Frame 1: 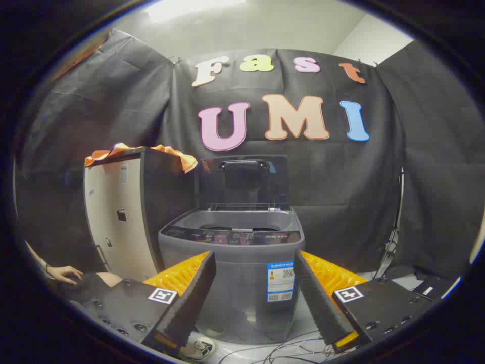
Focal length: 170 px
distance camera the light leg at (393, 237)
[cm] 74.7 centimetres
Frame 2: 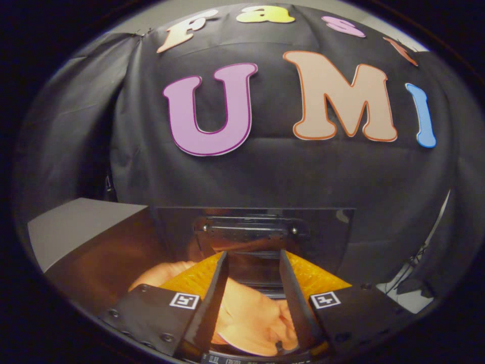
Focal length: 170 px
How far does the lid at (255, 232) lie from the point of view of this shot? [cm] 23.9 centimetres
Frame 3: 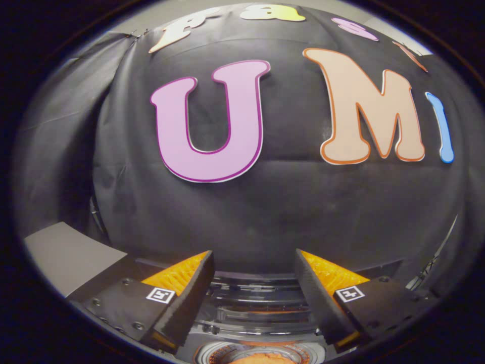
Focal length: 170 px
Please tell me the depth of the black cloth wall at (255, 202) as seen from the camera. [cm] 33.1 centimetres
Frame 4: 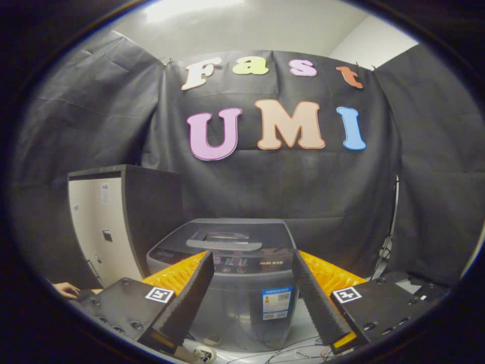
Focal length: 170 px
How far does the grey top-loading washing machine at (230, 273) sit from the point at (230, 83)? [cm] 97.8 centimetres
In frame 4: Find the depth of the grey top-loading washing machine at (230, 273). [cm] 28.6 centimetres
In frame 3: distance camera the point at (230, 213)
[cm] 35.4 centimetres
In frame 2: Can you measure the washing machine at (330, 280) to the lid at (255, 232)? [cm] 17.0 centimetres
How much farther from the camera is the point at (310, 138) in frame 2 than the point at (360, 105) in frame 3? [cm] 13.5 centimetres
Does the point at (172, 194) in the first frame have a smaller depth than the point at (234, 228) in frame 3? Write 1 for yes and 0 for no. 0
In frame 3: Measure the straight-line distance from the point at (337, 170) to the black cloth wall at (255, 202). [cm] 17.8 centimetres
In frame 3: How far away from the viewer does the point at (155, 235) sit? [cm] 43.2 centimetres
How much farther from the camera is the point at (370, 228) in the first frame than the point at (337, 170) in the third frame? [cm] 42.1 centimetres
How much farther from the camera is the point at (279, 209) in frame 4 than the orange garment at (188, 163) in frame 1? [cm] 20.2 centimetres
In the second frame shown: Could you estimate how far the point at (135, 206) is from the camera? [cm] 30.0 centimetres
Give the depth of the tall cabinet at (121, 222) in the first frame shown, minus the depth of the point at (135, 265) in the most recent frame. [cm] 6.6 centimetres
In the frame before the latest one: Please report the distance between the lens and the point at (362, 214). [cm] 28.0 centimetres
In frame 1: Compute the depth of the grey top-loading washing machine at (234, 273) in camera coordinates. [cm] 31.6 centimetres
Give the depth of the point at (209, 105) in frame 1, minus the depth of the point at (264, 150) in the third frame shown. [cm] 54.7 centimetres
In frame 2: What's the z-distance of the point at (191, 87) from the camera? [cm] 38.7 centimetres
